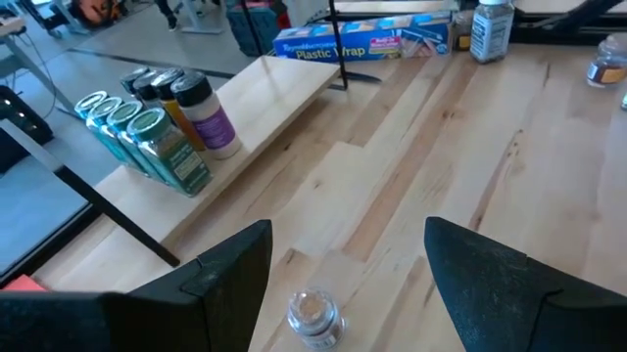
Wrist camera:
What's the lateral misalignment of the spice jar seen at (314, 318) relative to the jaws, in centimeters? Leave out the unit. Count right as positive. -1.1
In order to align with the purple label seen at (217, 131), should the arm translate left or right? left
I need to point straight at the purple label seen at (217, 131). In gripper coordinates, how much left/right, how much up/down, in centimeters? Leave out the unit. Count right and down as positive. (-13.9, 2.7)
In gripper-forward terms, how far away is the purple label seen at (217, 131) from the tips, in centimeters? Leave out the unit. 30.9
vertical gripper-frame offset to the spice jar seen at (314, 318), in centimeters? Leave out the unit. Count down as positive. 13.5
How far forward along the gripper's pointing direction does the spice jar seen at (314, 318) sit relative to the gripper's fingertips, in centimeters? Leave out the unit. 10.2
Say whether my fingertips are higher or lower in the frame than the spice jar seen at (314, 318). higher
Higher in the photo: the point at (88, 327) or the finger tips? the finger tips
